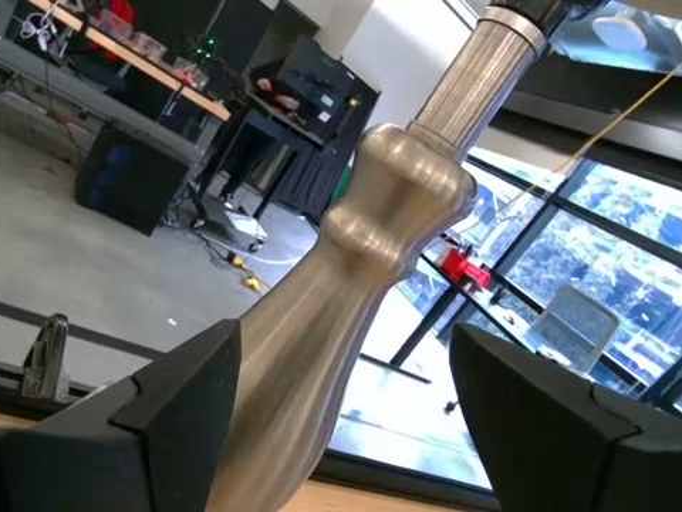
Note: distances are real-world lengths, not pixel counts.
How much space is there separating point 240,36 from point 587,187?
313.0cm

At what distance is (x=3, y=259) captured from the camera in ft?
5.384

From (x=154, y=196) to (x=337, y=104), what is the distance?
4.822 feet

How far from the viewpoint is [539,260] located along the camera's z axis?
4.172 metres

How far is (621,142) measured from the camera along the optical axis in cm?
385.1

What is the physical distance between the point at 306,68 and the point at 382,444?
7.633 ft

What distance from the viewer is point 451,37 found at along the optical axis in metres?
4.927

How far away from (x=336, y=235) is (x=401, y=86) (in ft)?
17.094

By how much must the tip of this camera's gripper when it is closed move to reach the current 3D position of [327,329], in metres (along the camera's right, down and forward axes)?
(-0.005, 0.002, 0.033)

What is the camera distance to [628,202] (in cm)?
384.0

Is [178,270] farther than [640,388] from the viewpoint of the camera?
No

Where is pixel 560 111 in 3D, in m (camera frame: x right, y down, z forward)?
(1.860, -1.231, 4.095)

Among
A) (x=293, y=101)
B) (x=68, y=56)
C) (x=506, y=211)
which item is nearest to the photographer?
(x=68, y=56)

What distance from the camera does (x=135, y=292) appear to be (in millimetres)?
2022

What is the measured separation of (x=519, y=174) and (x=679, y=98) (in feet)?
4.142

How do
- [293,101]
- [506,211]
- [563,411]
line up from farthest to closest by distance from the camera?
[506,211] → [293,101] → [563,411]

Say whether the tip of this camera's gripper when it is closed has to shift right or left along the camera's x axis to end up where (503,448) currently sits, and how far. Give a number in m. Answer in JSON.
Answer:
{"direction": "right", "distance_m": 0.029}

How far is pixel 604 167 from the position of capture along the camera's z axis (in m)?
4.111

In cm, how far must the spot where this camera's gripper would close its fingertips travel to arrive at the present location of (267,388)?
4.3

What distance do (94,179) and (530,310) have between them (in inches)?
129.33

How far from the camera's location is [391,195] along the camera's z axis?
132 mm

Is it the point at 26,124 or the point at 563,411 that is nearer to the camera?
the point at 563,411

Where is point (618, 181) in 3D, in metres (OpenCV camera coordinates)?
(2.263, -0.611, 3.964)

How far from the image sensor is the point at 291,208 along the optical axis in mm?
4961

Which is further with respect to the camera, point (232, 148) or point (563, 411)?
point (232, 148)

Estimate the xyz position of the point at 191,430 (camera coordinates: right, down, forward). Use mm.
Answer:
(-24, 28, 72)

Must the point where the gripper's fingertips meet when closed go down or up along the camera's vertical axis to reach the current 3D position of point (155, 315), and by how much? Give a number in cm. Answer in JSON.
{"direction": "down", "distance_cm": 24.1}
